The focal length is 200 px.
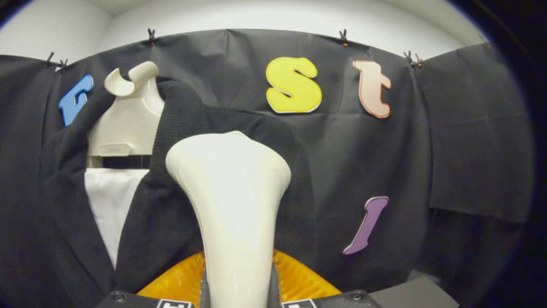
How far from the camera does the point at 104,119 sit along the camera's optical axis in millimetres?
176

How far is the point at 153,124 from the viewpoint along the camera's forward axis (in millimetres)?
186

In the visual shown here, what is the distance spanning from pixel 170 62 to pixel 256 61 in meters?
0.288

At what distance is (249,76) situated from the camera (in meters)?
0.615

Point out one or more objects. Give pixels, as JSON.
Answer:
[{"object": "cream hanger stand", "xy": [129, 118]}]

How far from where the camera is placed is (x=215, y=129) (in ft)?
0.612

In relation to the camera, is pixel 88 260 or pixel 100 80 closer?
pixel 88 260

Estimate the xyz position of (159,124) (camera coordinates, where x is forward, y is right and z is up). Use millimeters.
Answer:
(165, -103, 34)

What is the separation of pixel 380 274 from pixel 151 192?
1.066 meters

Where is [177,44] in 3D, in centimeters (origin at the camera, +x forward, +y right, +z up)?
(56.7, -31.5, 46.7)

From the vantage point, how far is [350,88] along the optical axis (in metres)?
0.675

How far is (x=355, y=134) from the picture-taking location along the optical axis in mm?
660

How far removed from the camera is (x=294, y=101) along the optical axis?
2.091ft

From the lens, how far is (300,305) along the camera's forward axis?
59 millimetres

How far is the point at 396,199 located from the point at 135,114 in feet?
2.919

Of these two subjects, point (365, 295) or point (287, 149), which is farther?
point (287, 149)

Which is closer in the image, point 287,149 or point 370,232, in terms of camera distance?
point 287,149

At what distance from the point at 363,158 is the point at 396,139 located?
0.200 m
